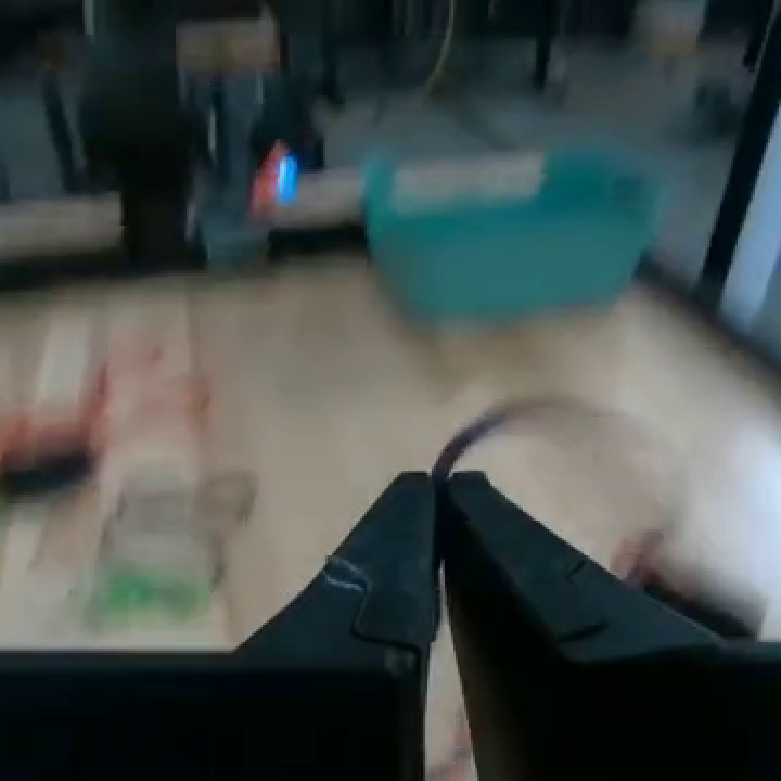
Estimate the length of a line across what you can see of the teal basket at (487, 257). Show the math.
Real size ≈ 19.9 cm
Opposite edges: (369, 246), (655, 226)
Size in the image = √((655 − 369)² + (246 − 226)²) = 287 px
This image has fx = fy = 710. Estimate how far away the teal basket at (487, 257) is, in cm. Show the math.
Distance = focal length × real size ÷ size in the image = 710 × 19.9 ÷ 287 = 49.2 cm
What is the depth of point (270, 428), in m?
0.422
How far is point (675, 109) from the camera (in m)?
4.015
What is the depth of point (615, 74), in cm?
439.4
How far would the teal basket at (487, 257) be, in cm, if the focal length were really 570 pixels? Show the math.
Distance = focal length × real size ÷ size in the image = 570 × 19.9 ÷ 287 = 39.5 cm
